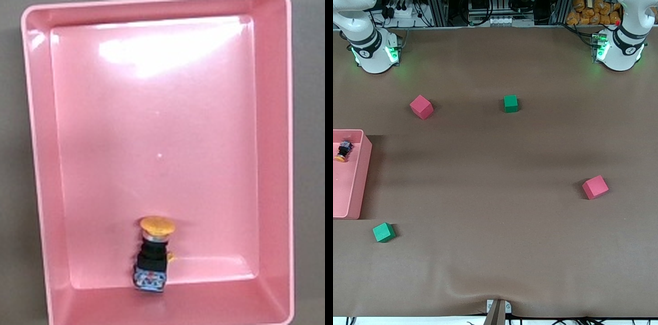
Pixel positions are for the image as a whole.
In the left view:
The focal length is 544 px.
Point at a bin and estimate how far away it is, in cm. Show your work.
Pixel: (277, 150)
Edge pixels: (35, 174), (292, 157)
Apparent span = √((292 - 35)² + (174 - 157)²) = 258 px
Real span ≈ 24.5 cm
Depth = focal length × real span / apparent span = 544 × 24.5 / 258 = 51.7 cm
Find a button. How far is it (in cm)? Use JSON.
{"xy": [153, 252], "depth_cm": 59.8}
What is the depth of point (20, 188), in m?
0.611
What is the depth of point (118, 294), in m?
0.614
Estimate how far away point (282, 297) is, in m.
0.554
